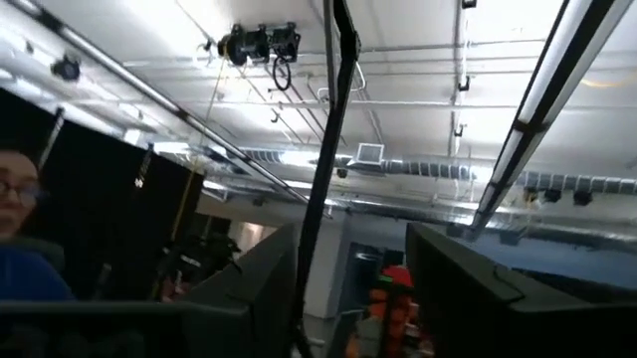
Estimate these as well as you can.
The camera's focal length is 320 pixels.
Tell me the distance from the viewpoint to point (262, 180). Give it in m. Around 4.818 m.
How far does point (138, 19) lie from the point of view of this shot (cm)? Somewhere near 234.0 cm.
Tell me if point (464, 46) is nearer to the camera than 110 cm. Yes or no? no
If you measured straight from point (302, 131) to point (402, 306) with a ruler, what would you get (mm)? Somewhere around 2050 mm.
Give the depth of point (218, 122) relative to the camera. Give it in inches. 149.9 in.
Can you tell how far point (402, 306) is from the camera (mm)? It's about 2454 mm away.
